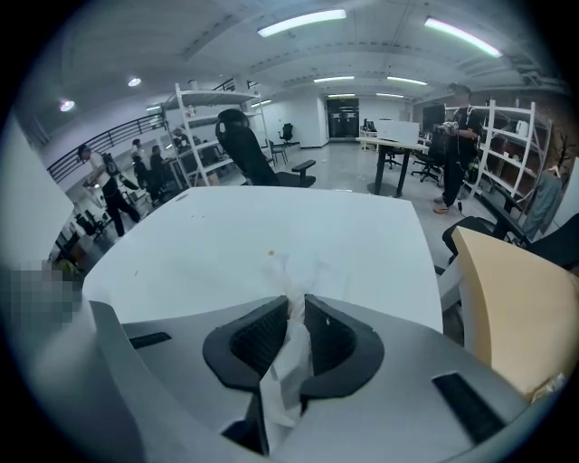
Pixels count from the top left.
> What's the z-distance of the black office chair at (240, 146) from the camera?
0.732 meters
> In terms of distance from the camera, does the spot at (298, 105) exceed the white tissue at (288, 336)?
yes
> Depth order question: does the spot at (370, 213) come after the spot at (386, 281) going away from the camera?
yes
